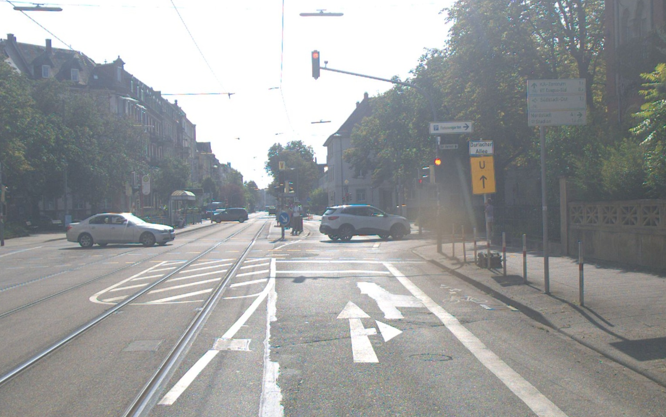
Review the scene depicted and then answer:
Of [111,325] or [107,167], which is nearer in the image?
[111,325]

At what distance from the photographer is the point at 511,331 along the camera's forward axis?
358 inches

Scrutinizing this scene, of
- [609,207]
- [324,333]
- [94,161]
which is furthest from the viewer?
[94,161]

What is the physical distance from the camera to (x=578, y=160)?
17.3m

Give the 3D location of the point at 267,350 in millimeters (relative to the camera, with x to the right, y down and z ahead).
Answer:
(-740, 1527, 7932)

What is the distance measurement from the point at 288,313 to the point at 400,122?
123 feet

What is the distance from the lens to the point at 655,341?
314 inches

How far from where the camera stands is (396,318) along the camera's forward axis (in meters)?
10.0

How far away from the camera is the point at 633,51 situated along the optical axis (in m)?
22.8

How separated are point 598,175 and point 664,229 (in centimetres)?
317

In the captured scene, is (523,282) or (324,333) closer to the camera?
(324,333)

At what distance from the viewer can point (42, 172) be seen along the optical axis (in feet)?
178

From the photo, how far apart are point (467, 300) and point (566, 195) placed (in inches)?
312

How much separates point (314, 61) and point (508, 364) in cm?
1752

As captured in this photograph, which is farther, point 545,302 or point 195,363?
point 545,302

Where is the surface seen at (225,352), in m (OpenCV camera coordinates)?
(-1.16, 1.48, 7.62)

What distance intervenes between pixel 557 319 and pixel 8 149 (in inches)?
1592

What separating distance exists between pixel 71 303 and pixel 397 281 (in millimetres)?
6657

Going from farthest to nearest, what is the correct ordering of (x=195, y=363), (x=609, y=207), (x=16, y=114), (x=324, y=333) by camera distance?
(x=16, y=114) → (x=609, y=207) → (x=324, y=333) → (x=195, y=363)

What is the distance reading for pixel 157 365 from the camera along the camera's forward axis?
23.1 ft

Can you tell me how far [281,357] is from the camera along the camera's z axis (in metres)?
7.58

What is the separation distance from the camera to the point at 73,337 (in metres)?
8.69

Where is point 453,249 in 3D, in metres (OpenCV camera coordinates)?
(3.61, 1.16, 20.77)
